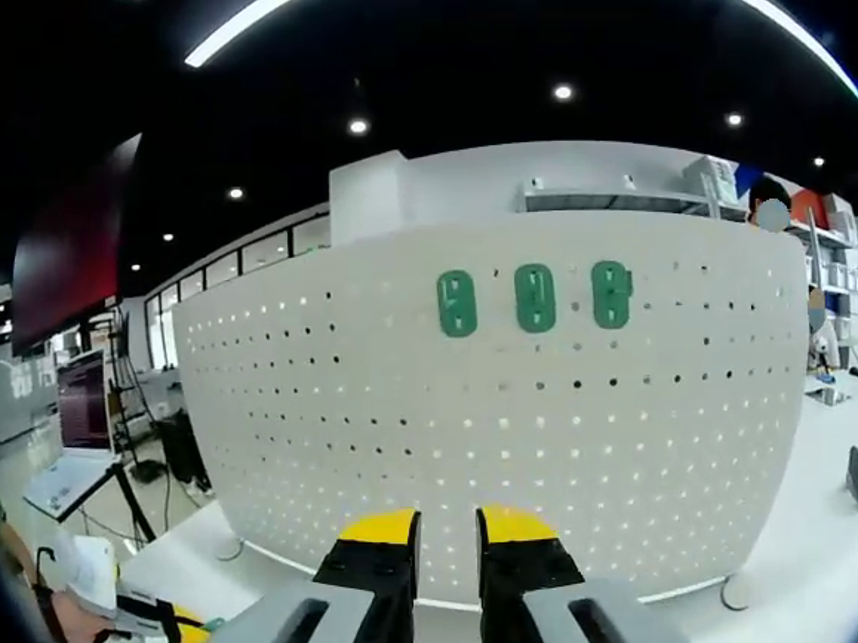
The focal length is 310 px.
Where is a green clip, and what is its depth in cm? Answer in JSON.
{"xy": [534, 277], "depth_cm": 19.2}
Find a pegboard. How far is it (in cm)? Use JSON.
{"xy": [340, 411], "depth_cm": 24.9}
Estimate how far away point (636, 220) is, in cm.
16.7
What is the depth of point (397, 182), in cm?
236.7
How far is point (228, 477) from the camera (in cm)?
32.5
